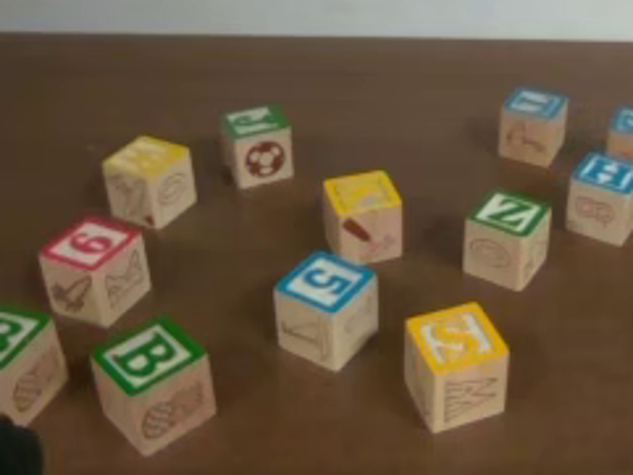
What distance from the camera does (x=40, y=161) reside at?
1.625 ft

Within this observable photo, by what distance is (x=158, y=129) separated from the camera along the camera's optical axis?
0.517 metres

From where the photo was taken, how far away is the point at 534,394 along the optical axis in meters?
0.328

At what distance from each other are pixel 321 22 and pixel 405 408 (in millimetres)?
362

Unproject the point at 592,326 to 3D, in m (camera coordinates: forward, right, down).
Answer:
(0.355, 0.118, 0.038)

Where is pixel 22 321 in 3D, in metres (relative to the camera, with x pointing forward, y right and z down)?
(0.339, -0.105, 0.030)

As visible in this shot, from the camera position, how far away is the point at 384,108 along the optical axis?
0.526 metres

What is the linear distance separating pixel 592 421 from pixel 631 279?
9.0cm

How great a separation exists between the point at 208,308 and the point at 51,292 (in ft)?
0.211

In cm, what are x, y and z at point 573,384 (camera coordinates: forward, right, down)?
(33.0, 10.1, 5.8)

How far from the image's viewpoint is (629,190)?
1.256 feet

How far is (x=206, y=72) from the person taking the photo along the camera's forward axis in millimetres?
580

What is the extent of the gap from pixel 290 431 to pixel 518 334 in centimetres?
10.3

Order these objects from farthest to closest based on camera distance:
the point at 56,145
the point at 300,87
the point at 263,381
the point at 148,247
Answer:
the point at 300,87 > the point at 56,145 > the point at 148,247 > the point at 263,381

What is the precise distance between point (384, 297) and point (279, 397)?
70 mm

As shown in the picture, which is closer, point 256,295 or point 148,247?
point 256,295

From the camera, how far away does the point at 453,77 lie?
0.557 metres

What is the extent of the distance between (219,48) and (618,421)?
403mm

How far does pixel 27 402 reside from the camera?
0.336m

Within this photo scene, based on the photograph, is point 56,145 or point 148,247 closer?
point 148,247

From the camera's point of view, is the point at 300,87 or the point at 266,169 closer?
the point at 266,169

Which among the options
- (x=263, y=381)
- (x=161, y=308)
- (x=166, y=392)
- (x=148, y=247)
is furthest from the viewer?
(x=148, y=247)

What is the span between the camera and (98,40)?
62.8 centimetres
